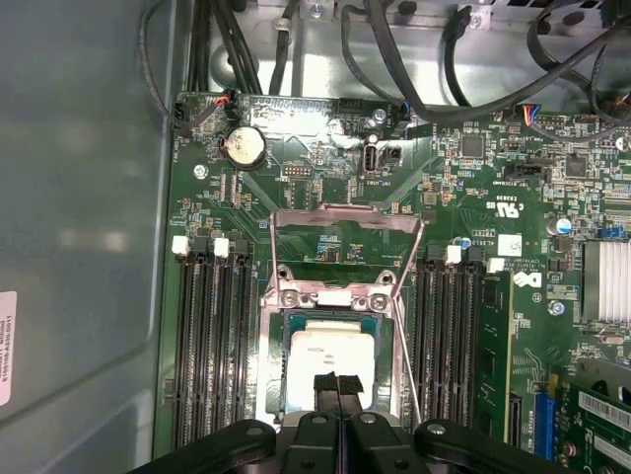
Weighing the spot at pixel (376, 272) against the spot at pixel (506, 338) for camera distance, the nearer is the spot at pixel (506, 338).
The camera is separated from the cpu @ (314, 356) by 198 millimetres.
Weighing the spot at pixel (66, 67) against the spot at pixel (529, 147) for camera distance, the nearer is the spot at pixel (66, 67).
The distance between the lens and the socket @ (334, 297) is 204 millimetres.
